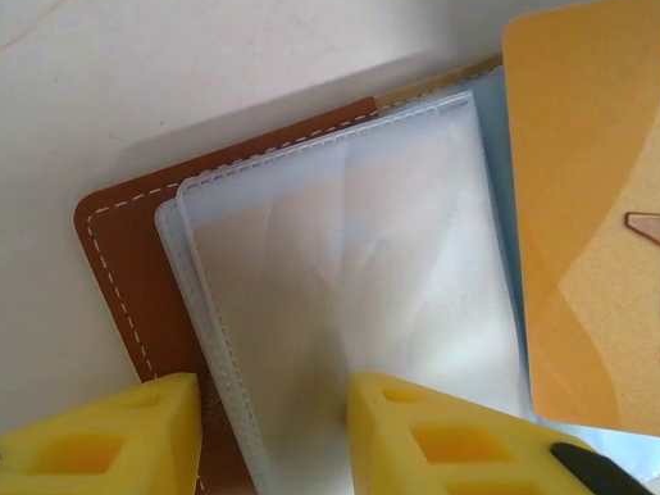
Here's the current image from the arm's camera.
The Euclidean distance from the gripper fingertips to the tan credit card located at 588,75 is 3.0 inches.
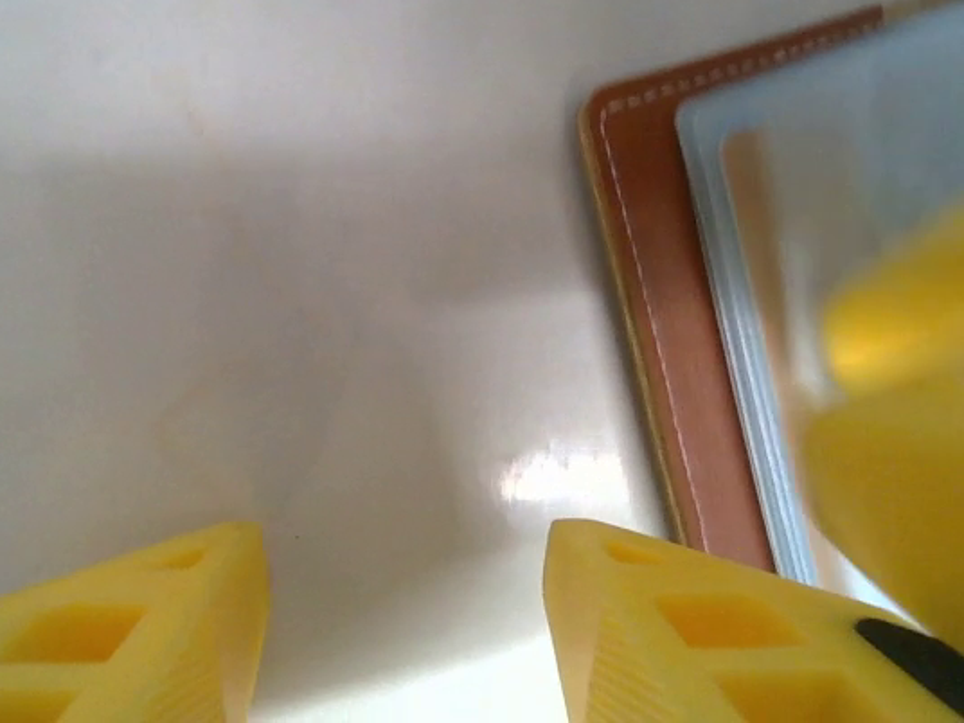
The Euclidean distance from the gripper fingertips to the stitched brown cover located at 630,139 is 2.6 inches.
